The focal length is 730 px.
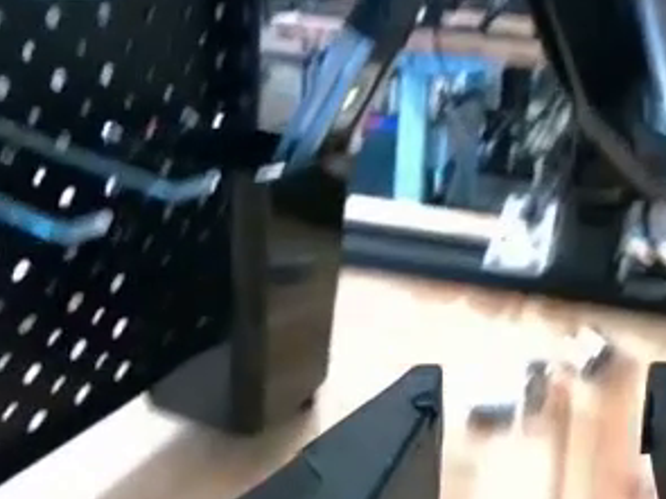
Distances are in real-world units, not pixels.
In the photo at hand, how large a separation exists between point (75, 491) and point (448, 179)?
2198 mm

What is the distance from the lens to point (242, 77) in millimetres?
412

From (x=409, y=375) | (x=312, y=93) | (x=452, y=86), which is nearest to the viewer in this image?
(x=409, y=375)

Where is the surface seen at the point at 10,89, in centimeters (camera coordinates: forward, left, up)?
(30.8, 11.9, 6.0)

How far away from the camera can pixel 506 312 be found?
555 mm

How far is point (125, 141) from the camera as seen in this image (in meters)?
0.363

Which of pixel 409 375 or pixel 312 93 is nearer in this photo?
pixel 409 375

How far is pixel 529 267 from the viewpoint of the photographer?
0.577m

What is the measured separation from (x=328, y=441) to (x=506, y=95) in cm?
289.5

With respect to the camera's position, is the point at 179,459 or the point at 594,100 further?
the point at 179,459

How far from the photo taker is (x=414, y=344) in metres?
0.504

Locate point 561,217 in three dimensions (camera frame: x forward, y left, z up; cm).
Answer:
(56.6, -18.2, 2.6)

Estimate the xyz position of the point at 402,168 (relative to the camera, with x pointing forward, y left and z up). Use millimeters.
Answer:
(2281, -221, 252)

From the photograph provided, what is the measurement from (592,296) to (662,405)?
1.626 feet

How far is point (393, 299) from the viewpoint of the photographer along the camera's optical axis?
0.574 m

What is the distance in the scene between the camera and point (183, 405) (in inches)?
15.09

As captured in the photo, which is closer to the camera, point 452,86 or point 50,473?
point 50,473

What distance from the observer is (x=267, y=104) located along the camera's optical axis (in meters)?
0.421

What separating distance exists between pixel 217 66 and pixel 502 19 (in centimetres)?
183.2

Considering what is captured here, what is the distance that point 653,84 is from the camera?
14.2 centimetres

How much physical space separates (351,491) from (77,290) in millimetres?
312

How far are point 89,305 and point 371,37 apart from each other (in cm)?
17.9

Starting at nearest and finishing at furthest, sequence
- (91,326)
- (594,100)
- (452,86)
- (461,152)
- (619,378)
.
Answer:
(594,100), (91,326), (619,378), (452,86), (461,152)
